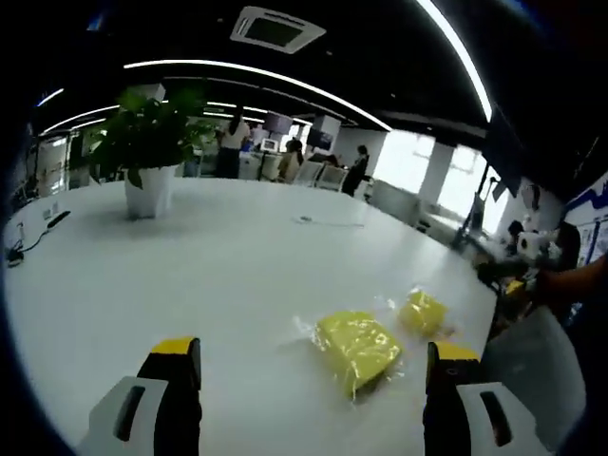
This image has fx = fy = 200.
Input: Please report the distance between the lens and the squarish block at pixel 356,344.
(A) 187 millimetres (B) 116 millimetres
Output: (A) 187 millimetres
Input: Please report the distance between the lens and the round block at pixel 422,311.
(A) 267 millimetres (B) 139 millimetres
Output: (A) 267 millimetres
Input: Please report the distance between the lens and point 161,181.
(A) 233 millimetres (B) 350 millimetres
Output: (B) 350 millimetres
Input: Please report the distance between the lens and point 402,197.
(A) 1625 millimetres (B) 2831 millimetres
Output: (A) 1625 millimetres
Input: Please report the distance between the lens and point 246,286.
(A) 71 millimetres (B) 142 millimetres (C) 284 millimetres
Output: (C) 284 millimetres
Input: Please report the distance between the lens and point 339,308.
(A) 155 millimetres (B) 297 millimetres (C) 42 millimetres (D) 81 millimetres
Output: (B) 297 millimetres
